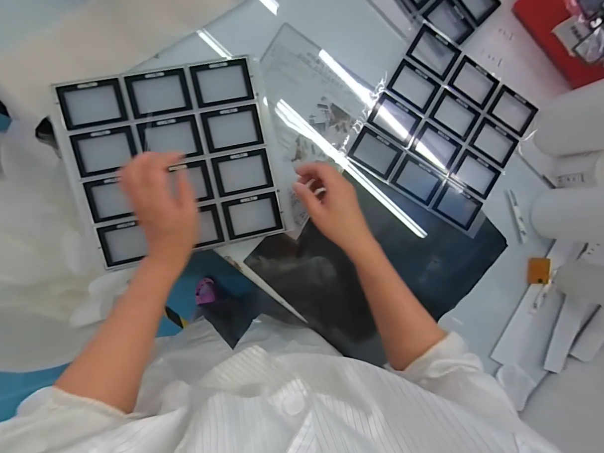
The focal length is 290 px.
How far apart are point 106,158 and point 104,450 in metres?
0.386

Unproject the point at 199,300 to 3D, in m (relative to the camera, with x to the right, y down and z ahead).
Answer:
(-0.434, 0.313, 1.232)

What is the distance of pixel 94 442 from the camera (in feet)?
0.533

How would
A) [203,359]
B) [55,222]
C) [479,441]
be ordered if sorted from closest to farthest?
[479,441]
[203,359]
[55,222]

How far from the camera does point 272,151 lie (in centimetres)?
46.6

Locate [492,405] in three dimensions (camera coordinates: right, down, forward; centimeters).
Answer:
(17.6, 16.6, 26.9)

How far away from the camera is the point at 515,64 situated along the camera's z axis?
0.561 meters

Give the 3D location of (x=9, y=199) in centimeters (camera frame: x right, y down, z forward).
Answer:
(-76.8, -7.0, 76.2)

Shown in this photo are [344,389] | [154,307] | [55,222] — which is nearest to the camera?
[344,389]

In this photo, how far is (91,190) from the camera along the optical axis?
16.63 inches

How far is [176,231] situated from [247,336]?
225 millimetres

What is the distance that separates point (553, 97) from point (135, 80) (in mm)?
765

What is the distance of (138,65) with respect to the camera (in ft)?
1.500

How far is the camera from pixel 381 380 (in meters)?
0.257

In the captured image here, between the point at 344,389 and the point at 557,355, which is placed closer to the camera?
the point at 344,389

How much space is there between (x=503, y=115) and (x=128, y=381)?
0.723 meters

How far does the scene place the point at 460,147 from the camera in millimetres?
536

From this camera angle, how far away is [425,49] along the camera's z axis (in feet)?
1.702

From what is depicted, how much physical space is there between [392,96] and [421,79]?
0.063 metres

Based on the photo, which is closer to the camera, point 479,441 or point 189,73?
point 479,441

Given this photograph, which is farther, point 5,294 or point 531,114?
point 5,294

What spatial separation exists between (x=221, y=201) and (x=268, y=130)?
0.439 feet

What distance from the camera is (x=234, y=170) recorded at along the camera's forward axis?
0.451m
